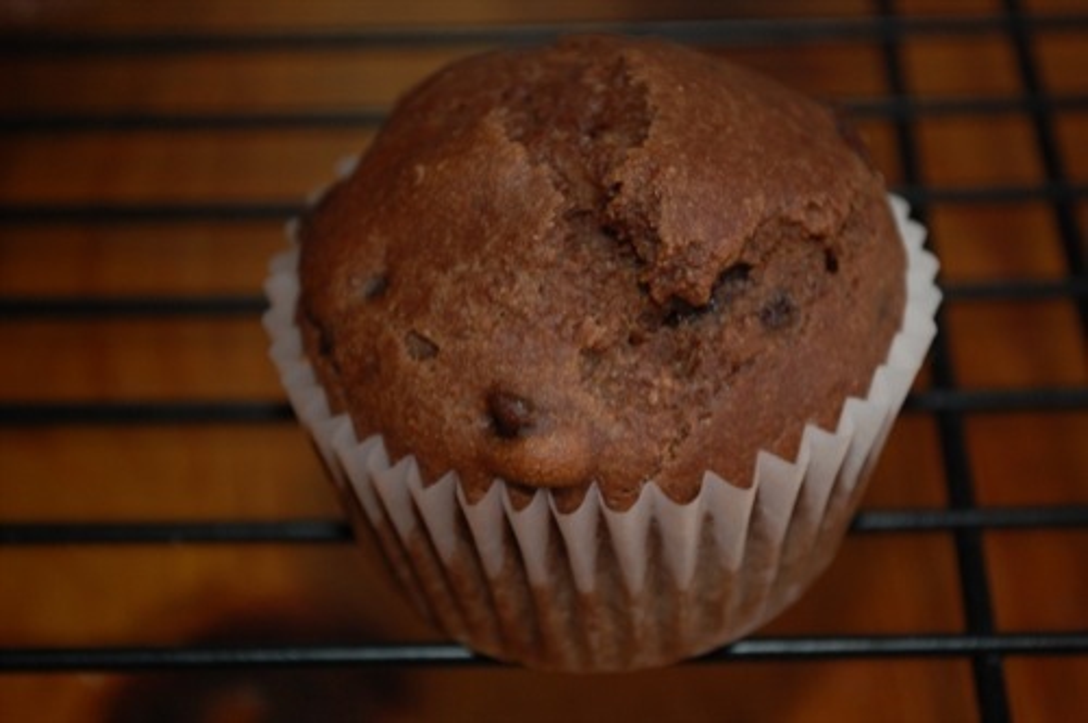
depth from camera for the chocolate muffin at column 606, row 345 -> About 9.9 in.
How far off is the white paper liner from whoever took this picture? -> About 10.1 in.
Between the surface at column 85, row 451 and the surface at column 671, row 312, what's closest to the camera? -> The surface at column 671, row 312.
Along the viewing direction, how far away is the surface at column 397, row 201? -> About 10.3 in.
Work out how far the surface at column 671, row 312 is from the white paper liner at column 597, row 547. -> About 1.0 in.
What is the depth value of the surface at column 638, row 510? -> About 9.9 in.
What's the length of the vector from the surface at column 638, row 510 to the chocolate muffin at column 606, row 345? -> About 0.7 in.
